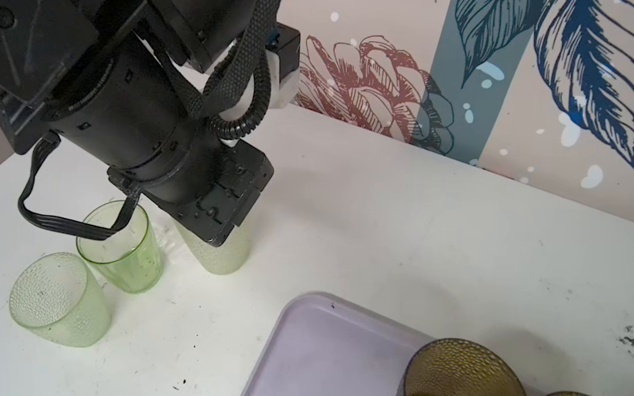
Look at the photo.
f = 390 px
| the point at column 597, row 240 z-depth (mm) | 463 |
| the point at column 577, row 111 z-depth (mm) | 459 |
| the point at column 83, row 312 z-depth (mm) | 318 |
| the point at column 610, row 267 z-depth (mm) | 442 |
